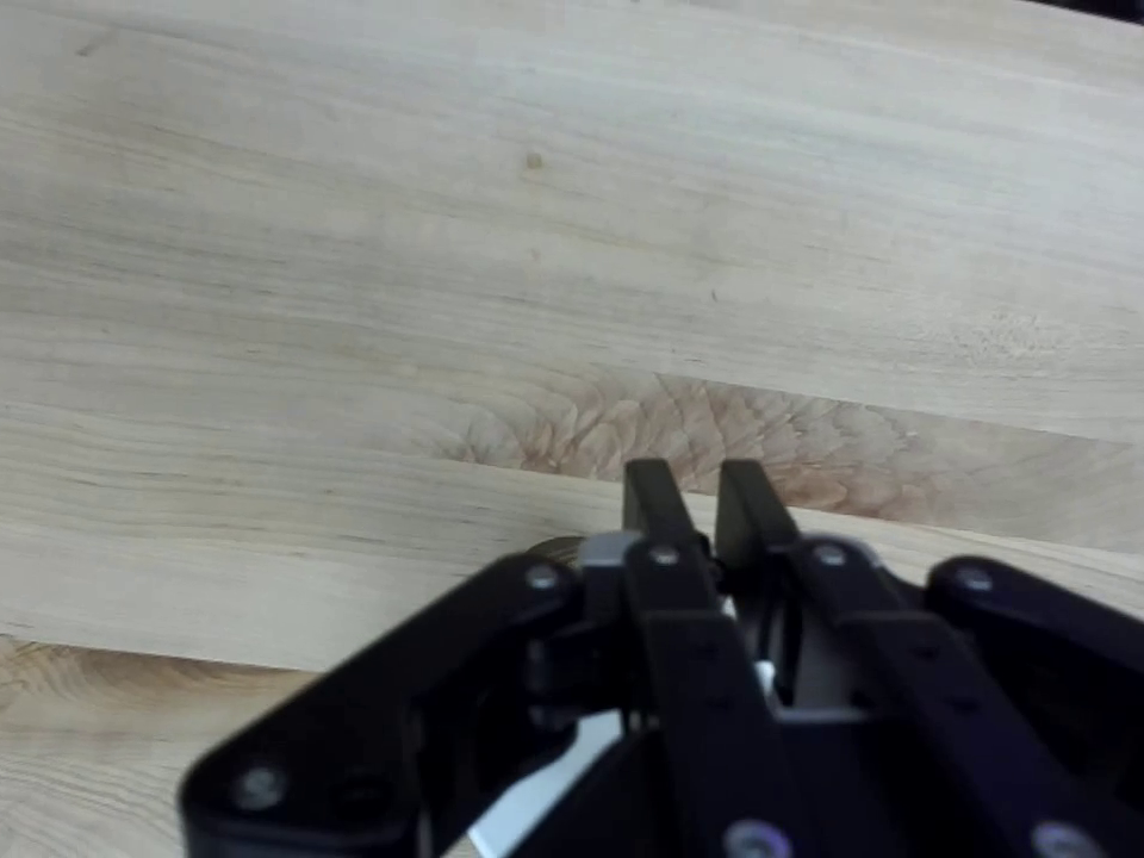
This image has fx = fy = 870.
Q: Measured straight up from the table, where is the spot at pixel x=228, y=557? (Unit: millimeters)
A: 0 mm.
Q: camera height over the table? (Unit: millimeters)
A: 314 mm.
